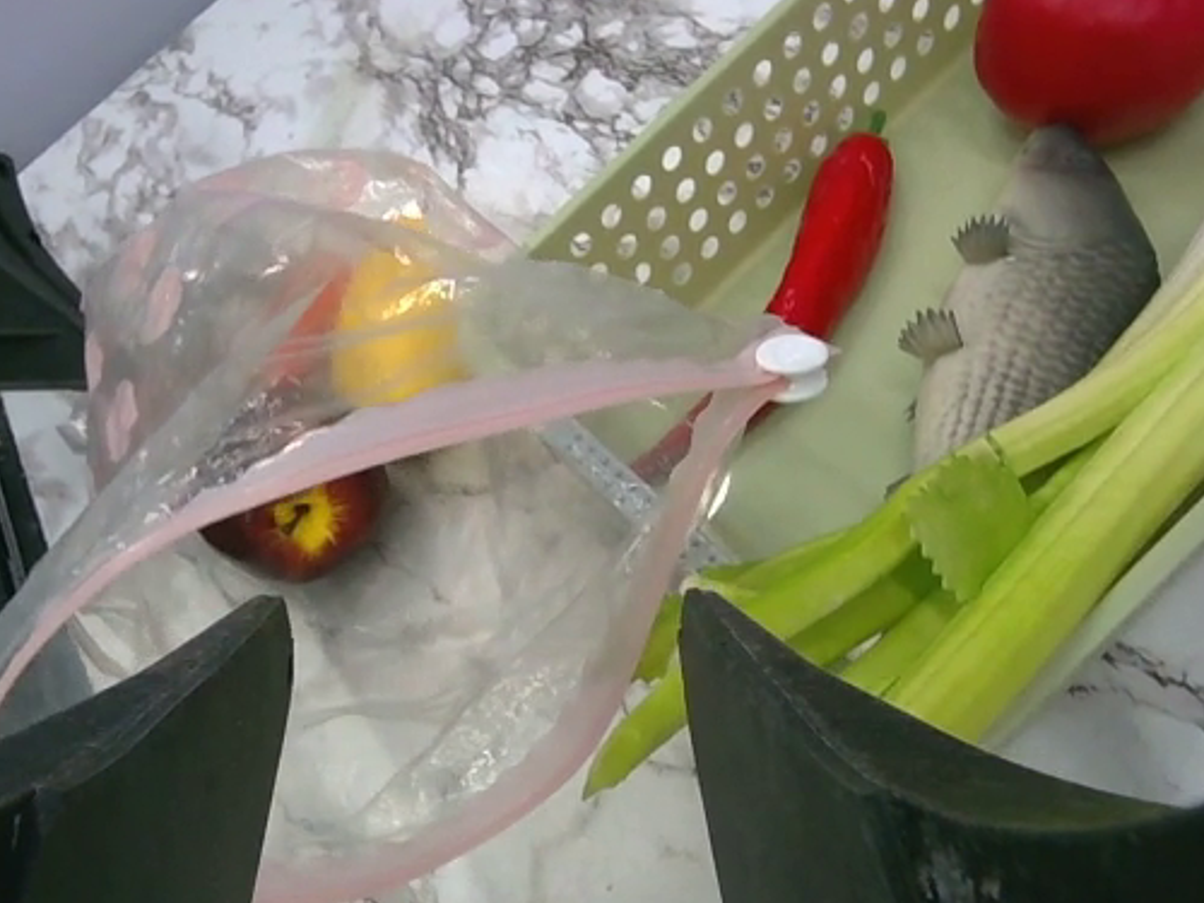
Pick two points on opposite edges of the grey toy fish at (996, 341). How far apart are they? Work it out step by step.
Real size ≈ 10.9 cm
Edge pixels: (912, 455), (1116, 181)
Size in the image = √((1116 − 912)² + (455 − 181)²) = 342 px
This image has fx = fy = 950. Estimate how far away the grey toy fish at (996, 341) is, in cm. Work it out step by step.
Depth = focal length × real size / size in the image = 950 × 10.9 / 342 = 30.3 cm
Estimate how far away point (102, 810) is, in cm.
8.2
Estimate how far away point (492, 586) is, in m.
0.365
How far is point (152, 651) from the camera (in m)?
0.423
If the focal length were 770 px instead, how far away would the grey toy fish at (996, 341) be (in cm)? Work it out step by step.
Depth = focal length × real size / size in the image = 770 × 10.9 / 342 = 24.5 cm
